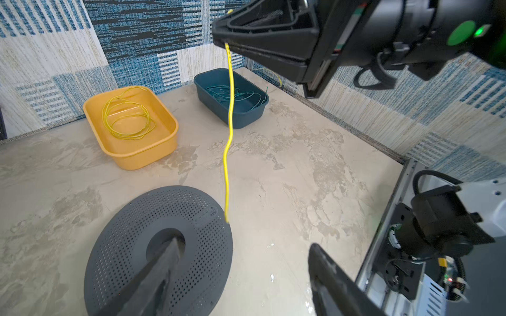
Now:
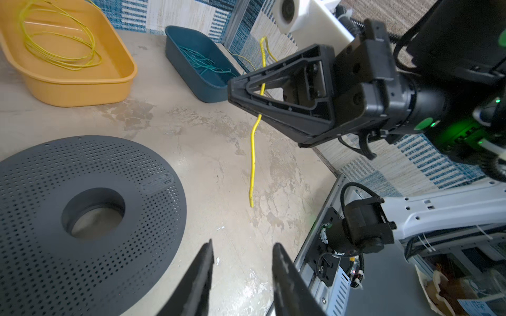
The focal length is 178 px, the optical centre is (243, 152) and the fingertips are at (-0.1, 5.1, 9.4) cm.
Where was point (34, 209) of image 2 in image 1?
[130, 252]
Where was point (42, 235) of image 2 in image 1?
[137, 270]
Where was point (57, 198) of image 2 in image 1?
[141, 242]
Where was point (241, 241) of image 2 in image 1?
[292, 256]
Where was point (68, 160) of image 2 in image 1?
[144, 212]
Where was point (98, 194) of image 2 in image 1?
[166, 233]
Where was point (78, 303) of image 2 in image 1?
out of view
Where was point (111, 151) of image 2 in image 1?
[169, 198]
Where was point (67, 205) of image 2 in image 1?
[147, 247]
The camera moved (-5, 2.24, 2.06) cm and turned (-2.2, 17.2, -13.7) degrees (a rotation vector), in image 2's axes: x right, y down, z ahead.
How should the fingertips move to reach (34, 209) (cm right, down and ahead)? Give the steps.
In image 1: (130, 252)
Lens distortion: small, but non-square pixels can throw off triangulation
Estimated depth ~ 17.5 cm
Right of the camera ~ -20.6 cm
Down from the camera ~ 5.3 cm
Offset = (right, down, depth) - fingertips = (-20.6, 5.3, 17.5) - (-0.1, 5.1, 9.4) = (-20.5, 0.2, 8.1) cm
Between the fingers? no
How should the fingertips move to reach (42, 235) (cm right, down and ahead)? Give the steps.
In image 1: (137, 270)
Lens distortion: small, but non-square pixels can throw off triangulation
Estimated depth ~ 16.8 cm
Right of the camera ~ -19.0 cm
Down from the camera ~ 7.4 cm
Offset = (right, down, depth) - fingertips = (-19.0, 7.4, 16.8) - (-0.1, 5.1, 9.4) = (-18.9, 2.3, 7.4) cm
Between the fingers? no
